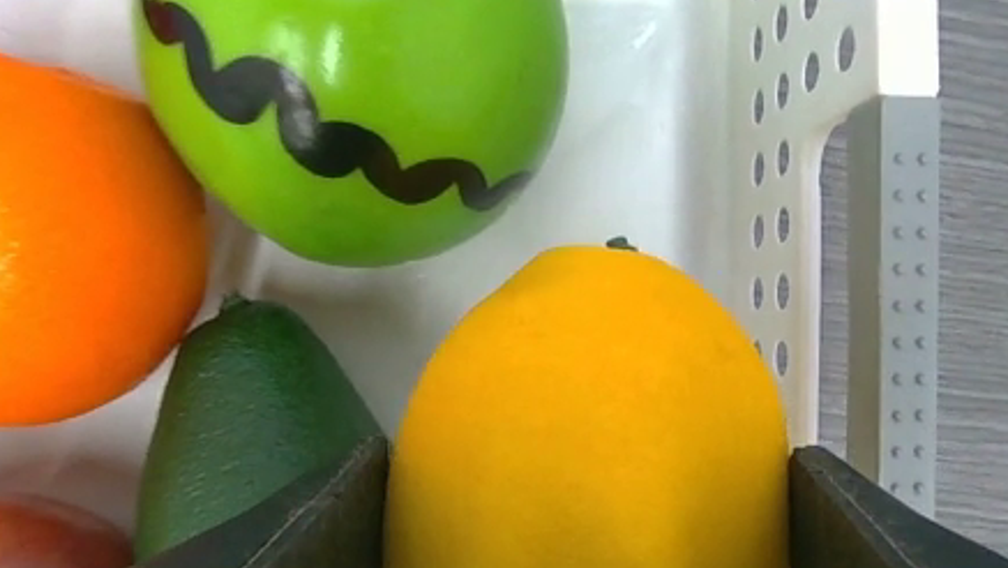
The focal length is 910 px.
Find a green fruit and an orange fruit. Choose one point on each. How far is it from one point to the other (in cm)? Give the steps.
Green fruit: pixel (351, 10), depth ≈ 14.4 cm
Orange fruit: pixel (40, 215), depth ≈ 15.4 cm
Gap in the image plane ≈ 6.4 cm
Depth gap = 15.4 - 14.4 = 1.0 cm
Straight-line distance = √(gap in the image plane² + depth gap²) = √(6.4² + 1.0²) = 6.5 cm
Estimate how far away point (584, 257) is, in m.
0.143
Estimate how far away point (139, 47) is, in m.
0.155
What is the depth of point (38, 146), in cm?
15.4
